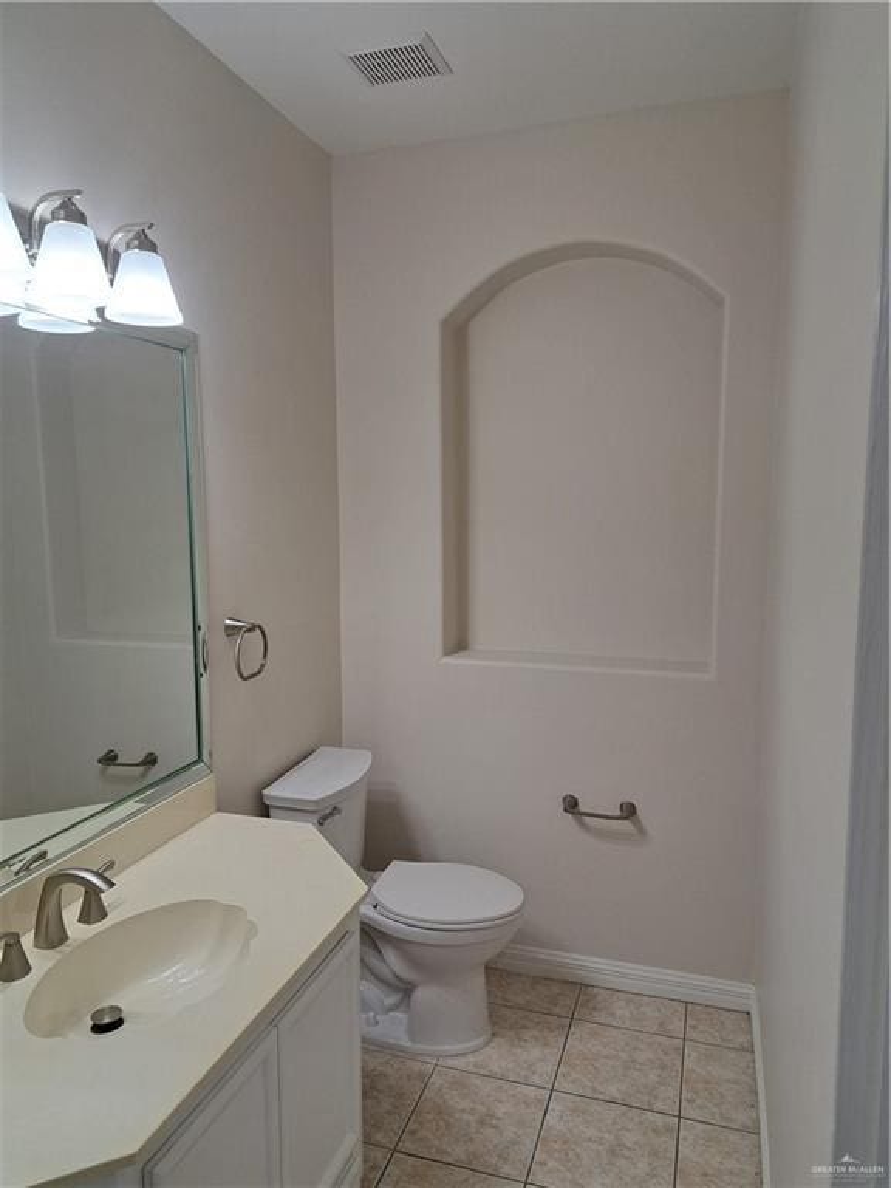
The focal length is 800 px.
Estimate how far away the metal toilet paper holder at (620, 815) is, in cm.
251.4
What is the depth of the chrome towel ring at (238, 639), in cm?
214.6
